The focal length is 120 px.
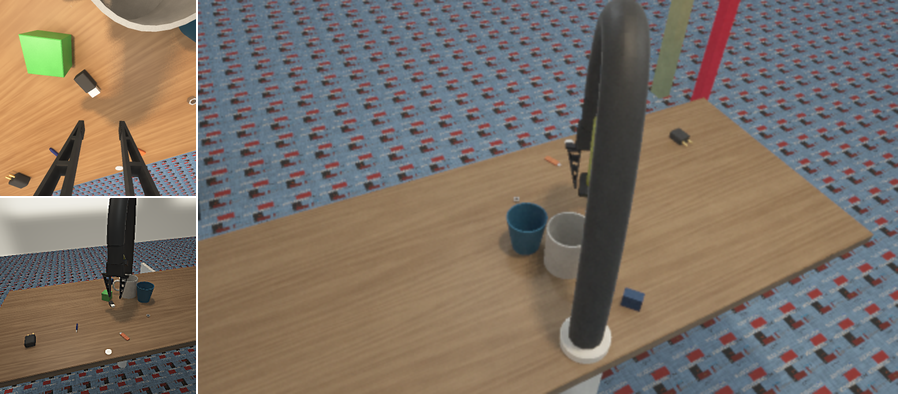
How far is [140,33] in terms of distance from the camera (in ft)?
0.488

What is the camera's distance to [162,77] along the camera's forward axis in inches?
7.06

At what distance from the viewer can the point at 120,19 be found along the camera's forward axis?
0.064 m

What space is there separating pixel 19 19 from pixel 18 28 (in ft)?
0.034

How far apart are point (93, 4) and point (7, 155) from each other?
38.0cm

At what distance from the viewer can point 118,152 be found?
0.295m

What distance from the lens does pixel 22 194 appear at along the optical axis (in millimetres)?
469

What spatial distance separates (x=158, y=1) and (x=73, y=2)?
0.308ft

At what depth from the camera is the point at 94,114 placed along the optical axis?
0.755 ft

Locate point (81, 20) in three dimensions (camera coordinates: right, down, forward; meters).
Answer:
(-0.019, -0.093, 0.147)

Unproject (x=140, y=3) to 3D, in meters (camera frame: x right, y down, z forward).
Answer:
(0.047, -0.103, 0.129)

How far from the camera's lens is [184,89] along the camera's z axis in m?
0.188

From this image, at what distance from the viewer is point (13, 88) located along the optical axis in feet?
0.686

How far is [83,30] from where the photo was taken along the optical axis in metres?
0.153

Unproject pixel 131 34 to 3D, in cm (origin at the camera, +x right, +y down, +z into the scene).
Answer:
(4.3, -8.0, 15.0)
